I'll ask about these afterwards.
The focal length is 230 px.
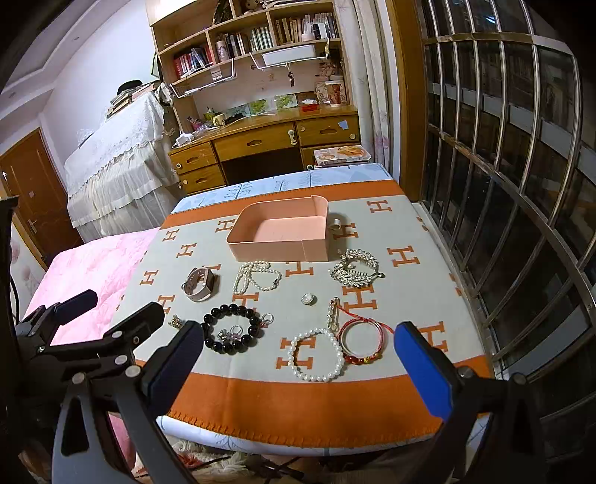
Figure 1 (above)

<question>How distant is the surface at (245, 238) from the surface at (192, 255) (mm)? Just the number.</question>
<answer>132</answer>
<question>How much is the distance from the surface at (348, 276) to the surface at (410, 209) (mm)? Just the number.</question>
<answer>225</answer>
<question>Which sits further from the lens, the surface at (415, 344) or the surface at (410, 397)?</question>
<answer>surface at (410, 397)</answer>
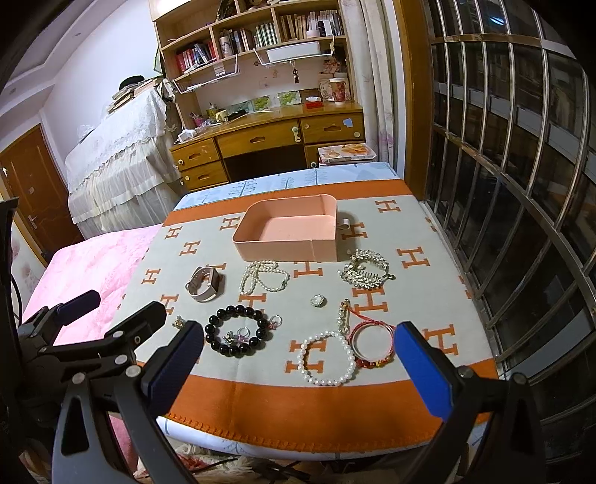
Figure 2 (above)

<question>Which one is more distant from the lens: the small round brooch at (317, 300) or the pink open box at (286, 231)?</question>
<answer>pink open box</answer>
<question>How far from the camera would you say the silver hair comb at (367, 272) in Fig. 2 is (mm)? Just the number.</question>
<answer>336</answer>
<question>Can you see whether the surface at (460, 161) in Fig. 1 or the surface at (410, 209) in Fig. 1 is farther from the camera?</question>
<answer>surface at (460, 161) in Fig. 1</answer>
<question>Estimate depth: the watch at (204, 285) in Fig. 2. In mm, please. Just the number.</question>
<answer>379</answer>
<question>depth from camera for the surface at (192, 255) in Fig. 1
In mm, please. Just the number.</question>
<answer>457</answer>
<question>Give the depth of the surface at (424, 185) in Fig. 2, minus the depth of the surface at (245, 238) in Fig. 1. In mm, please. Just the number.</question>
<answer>499</answer>
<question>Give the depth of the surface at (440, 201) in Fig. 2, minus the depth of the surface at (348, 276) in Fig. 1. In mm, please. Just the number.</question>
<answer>515</answer>
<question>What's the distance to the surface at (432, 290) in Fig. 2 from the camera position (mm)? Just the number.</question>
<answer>287</answer>
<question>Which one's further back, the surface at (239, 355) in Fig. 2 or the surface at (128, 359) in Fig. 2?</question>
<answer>surface at (239, 355) in Fig. 2</answer>
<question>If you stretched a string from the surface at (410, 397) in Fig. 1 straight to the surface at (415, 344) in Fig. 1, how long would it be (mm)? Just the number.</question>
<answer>180</answer>
